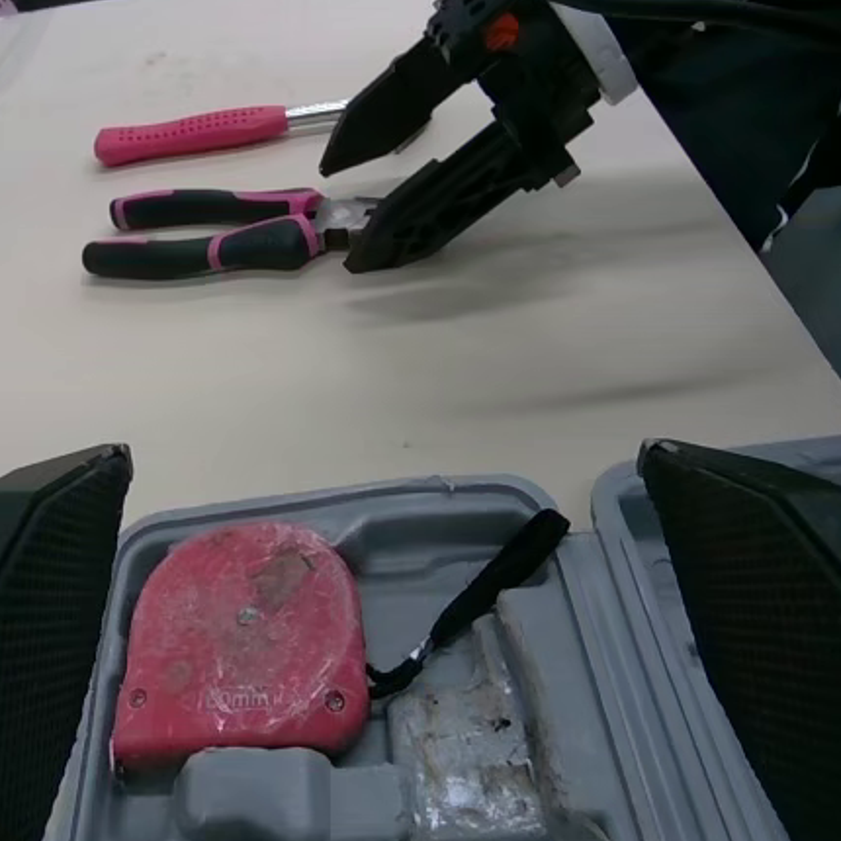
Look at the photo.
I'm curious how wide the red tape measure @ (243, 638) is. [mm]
My estimate is 60 mm.

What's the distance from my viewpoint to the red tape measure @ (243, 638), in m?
I'd estimate 0.193 m.

